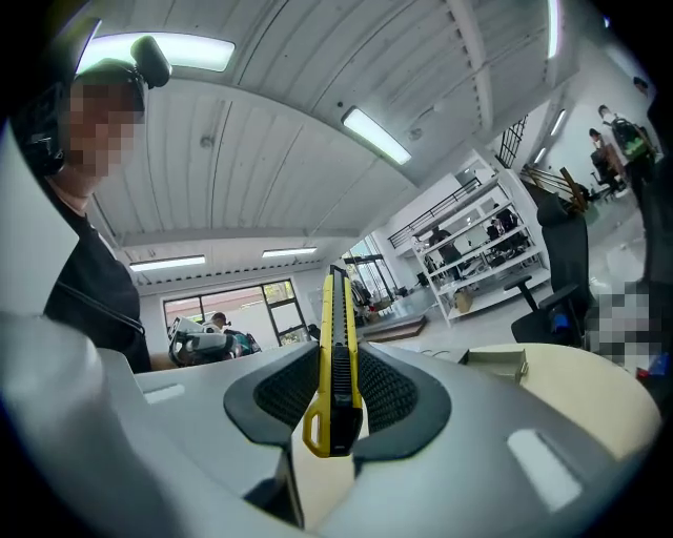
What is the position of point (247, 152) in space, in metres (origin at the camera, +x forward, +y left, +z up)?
(1.338, 0.954, 1.193)

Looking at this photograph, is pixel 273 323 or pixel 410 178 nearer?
pixel 410 178

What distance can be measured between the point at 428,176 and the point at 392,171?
49.03 inches

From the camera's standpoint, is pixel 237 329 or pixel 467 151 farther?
pixel 237 329

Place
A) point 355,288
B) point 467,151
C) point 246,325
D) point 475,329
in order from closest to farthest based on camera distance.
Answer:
1. point 475,329
2. point 467,151
3. point 246,325
4. point 355,288

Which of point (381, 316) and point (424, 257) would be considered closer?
point (424, 257)

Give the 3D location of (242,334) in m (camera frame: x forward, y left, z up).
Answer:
(2.910, 2.018, -1.459)

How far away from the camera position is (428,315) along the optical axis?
10.945ft

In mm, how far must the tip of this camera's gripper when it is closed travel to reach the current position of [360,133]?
1791

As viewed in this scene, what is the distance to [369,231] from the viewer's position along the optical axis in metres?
4.13

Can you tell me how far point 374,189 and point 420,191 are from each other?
1.08 m

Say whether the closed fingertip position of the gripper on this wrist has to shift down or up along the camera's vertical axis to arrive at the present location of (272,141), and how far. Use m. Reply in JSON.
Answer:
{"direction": "up", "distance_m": 1.359}

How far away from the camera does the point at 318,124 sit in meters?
1.20

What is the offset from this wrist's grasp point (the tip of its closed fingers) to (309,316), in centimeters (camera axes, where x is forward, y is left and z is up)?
(426.7, 80.0, -140.7)

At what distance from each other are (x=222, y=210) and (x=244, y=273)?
244.0cm

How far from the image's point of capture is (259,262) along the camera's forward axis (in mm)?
3842

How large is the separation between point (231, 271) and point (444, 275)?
527.0 centimetres

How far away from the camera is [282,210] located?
2.47 m

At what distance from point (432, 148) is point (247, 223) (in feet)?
11.30

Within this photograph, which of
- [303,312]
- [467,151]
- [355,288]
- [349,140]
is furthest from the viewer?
[355,288]

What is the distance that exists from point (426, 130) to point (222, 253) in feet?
13.78

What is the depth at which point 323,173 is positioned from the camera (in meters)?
2.07

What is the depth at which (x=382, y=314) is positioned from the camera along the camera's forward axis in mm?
5643

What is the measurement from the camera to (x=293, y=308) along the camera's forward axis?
15.564 ft

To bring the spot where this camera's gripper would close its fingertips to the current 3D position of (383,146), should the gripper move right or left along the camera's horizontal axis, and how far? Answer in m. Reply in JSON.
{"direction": "right", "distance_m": 0.517}

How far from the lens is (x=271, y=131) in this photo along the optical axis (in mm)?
1244

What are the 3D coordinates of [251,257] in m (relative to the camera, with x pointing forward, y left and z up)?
(3.468, 2.023, 0.182)
